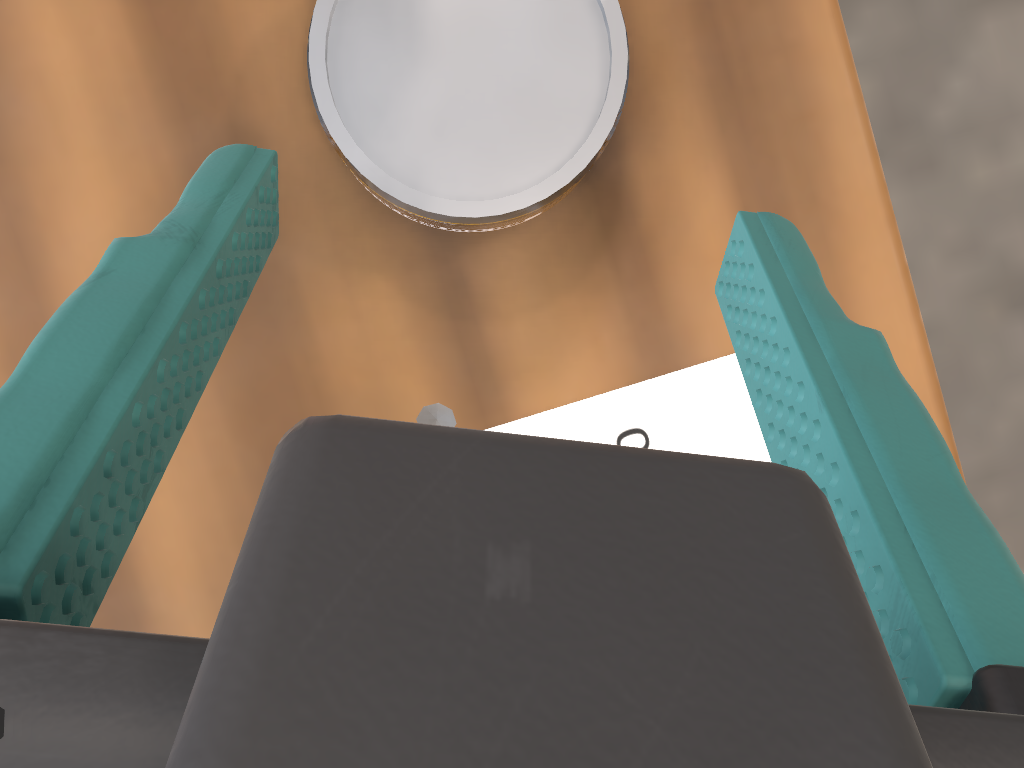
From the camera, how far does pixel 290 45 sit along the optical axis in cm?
24.3

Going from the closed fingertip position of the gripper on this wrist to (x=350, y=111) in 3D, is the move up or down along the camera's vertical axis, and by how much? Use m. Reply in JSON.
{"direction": "up", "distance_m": 0.036}

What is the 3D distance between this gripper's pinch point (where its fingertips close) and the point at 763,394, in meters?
0.057

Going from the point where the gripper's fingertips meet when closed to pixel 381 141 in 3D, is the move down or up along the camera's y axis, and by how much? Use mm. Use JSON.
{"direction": "up", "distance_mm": 29}

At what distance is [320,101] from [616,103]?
2.75 inches

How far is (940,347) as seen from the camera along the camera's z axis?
117.8 cm

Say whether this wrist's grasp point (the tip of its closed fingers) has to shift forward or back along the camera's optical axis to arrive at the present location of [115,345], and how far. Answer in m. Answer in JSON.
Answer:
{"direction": "back", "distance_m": 0.061}

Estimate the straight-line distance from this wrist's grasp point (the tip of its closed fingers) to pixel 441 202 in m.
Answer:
0.056

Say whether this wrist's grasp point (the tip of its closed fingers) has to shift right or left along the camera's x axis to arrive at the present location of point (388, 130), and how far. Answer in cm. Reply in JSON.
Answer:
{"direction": "left", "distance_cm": 2.8}

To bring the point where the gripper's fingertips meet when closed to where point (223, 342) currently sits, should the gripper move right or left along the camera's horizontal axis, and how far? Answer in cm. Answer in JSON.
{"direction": "left", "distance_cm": 4.2}

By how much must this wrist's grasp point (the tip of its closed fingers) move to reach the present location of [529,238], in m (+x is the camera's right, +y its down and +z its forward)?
(0.006, -0.010, 0.083)

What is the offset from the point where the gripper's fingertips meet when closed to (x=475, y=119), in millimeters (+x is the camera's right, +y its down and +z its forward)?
(-8, -34, 54)

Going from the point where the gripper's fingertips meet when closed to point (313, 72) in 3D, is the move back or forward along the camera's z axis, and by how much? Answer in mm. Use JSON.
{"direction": "forward", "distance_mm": 48}

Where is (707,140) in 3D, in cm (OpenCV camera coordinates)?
(5.3, -6.6, 25.0)

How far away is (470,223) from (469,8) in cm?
5.1

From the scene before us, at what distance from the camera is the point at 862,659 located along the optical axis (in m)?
0.042

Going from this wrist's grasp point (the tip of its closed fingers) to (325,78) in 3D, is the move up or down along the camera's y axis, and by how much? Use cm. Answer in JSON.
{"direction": "up", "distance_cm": 4.2}

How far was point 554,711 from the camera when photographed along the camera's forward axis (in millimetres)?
37

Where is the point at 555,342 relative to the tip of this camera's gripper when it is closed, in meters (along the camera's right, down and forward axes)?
(0.013, 0.018, 0.085)

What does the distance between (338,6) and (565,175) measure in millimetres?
67
